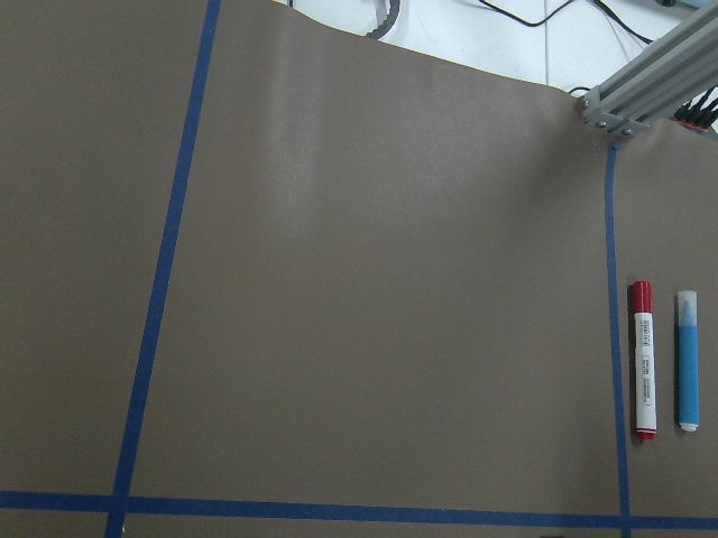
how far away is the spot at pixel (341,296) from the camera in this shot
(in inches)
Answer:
The spot at pixel (341,296) lies at roughly 16.2 inches from the camera.
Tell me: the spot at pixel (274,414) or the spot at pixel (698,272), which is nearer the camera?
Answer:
Between the spot at pixel (274,414) and the spot at pixel (698,272), the one more in the foreground is the spot at pixel (274,414).
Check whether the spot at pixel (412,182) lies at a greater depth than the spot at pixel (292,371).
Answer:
Yes
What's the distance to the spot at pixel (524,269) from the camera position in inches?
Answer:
The range from the camera to the spot at pixel (524,269) is 18.4 inches.
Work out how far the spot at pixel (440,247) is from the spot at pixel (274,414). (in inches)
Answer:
The spot at pixel (440,247) and the spot at pixel (274,414) sit about 7.6 inches from each other.
